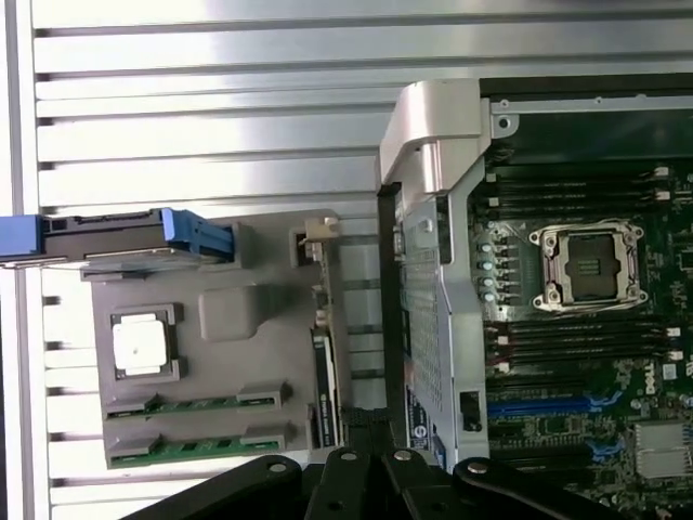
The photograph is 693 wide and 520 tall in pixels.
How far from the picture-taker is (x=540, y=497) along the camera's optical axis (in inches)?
3.41

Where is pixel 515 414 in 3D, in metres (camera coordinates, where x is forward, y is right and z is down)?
(0.361, 0.145, 0.127)

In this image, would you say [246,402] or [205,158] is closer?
[246,402]

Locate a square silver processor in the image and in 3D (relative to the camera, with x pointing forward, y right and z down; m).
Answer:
[143,348], at (0.353, -0.168, 0.069)

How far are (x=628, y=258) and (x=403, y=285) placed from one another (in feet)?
0.65

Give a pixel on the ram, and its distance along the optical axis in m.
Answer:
(196,404), 0.358 m

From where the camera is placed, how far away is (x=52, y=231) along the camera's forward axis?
22.2 centimetres

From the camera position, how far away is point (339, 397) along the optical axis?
0.30 metres

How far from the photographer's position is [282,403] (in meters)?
0.35

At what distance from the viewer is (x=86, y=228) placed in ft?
0.73

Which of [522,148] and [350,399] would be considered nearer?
[522,148]

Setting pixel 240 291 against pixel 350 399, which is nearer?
pixel 240 291

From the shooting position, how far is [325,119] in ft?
1.26

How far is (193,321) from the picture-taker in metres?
0.37

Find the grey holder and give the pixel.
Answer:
[227, 313]

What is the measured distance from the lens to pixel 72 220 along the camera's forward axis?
0.731 feet

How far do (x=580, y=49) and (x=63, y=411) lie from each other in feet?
1.87

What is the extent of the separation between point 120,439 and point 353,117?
34.8cm

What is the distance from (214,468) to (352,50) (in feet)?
1.29

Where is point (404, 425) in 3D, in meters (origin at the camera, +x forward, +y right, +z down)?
(0.363, 0.050, 0.137)
